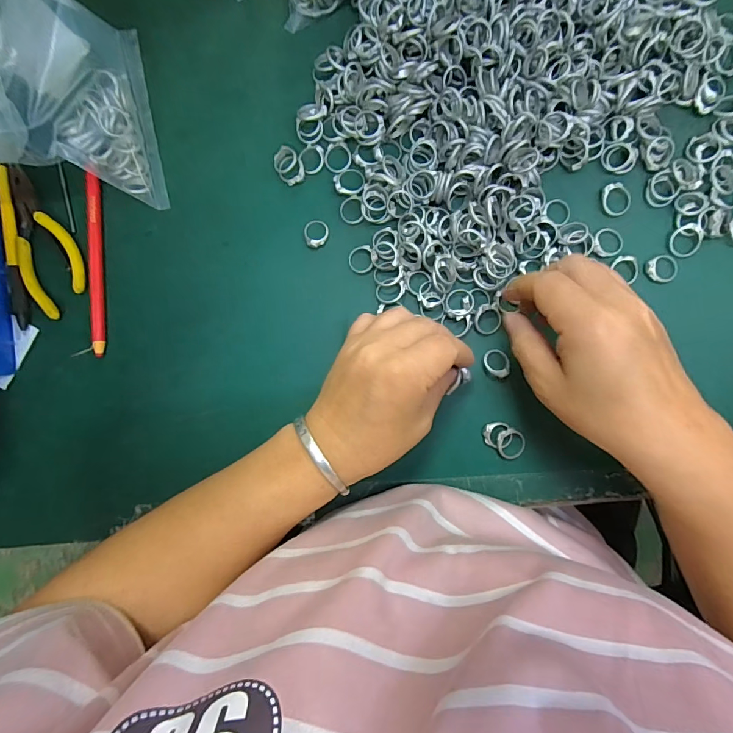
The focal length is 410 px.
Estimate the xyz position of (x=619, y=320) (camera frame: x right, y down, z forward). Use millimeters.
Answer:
(126, -23, 203)

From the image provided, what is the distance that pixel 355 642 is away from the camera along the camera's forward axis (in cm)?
16.2

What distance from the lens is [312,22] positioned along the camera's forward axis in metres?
0.318

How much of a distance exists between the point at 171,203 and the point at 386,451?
0.840 feet

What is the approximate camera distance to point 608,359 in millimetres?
201

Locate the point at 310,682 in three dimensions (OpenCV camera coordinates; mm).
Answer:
(-20, 112, 144)

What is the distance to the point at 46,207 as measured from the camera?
1.042ft

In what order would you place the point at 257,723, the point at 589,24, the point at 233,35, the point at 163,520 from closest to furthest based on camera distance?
1. the point at 257,723
2. the point at 163,520
3. the point at 589,24
4. the point at 233,35

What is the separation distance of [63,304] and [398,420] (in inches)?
11.10

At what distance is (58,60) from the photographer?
253 millimetres

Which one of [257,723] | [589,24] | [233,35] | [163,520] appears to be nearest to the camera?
[257,723]

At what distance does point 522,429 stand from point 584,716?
17.8 cm

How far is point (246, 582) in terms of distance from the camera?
0.203 metres

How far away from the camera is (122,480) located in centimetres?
31.1

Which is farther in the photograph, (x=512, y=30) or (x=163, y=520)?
(x=512, y=30)

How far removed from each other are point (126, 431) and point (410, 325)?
0.235 metres

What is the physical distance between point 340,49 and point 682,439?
0.343 metres

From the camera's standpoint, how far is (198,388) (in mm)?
319

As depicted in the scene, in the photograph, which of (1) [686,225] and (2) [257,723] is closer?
(2) [257,723]

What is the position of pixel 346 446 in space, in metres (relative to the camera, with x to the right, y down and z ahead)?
(-0.011, 0.045, 0.228)

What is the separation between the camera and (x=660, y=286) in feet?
0.961

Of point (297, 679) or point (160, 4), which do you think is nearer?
point (297, 679)

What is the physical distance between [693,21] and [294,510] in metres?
0.430
